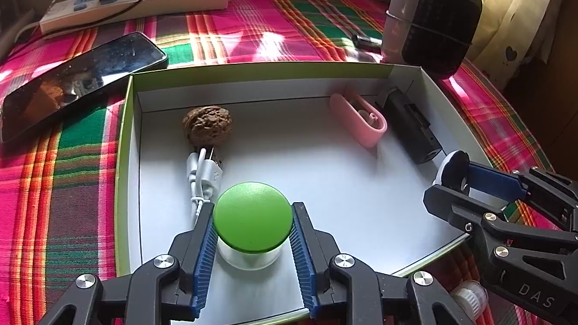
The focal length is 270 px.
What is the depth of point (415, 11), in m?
0.203
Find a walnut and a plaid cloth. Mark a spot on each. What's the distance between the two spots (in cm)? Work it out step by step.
Walnut: at (205, 125), depth ≈ 14.8 cm
Plaid cloth: at (52, 185), depth ≈ 13.5 cm
Offset in the image plane ≈ 10.9 cm
Depth offset = 14.8 - 13.5 = 1.3 cm
Distance = √(offset in the image plane² + depth offset²) = √(10.9² + 1.3²) = 11.0 cm
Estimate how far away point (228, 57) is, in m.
0.230
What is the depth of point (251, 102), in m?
0.193
